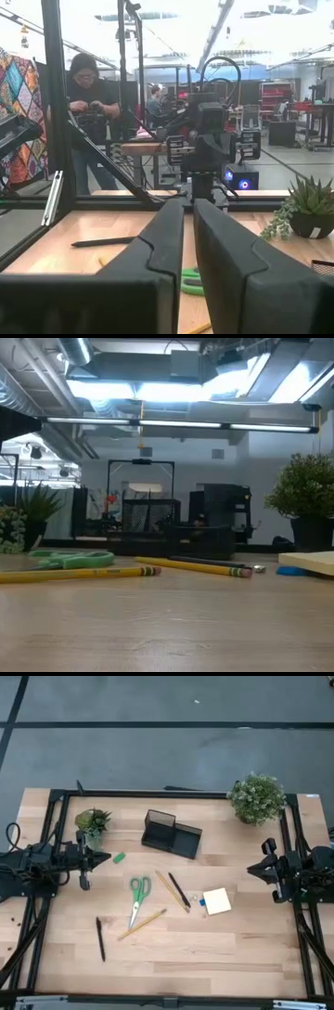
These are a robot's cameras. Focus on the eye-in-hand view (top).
Who is nearer to the camera, the spot at pixel column 76, row 14 or the small potted plant seen at column 304, row 208?
The small potted plant seen at column 304, row 208
Measure how far the spot at pixel column 208, row 36 and the green-handled scissors seen at column 190, row 278 are from each other.
Approx. 4.4 m
is the green-handled scissors seen at column 190, row 278 further away than 0.3 m from cam
Yes
depth of the spot at pixel column 268, row 17
Approx. 4.4 m
